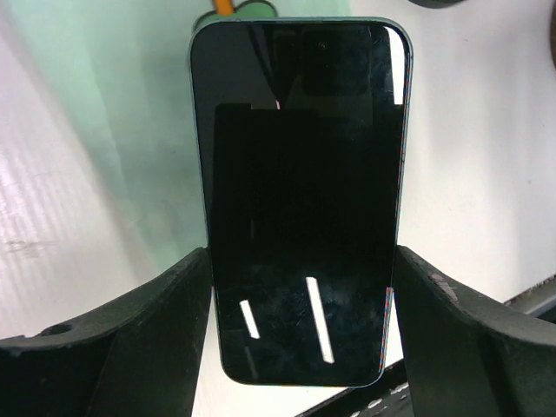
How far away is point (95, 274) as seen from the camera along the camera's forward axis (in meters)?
0.171

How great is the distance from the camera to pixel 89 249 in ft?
0.553

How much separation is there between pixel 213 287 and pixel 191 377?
0.112ft

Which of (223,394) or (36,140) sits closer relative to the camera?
(36,140)

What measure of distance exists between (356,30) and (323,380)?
131 mm

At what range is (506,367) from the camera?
6.1 cm

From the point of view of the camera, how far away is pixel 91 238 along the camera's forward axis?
168 millimetres

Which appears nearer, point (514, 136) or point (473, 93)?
point (473, 93)

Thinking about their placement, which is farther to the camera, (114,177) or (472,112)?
(472,112)

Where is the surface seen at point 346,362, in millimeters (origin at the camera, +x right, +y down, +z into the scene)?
(28, 62, 149)

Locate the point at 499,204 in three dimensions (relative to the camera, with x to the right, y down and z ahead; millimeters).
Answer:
(167, -3, 268)

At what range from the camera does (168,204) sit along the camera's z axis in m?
0.168

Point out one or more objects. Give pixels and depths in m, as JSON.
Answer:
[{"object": "phone", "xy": [303, 201], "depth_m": 0.130}]

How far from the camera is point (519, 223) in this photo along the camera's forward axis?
0.921 ft

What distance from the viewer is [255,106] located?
0.398 feet

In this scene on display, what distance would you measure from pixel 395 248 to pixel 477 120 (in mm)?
159

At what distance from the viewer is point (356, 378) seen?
0.498 feet

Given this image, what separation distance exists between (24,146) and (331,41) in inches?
4.91
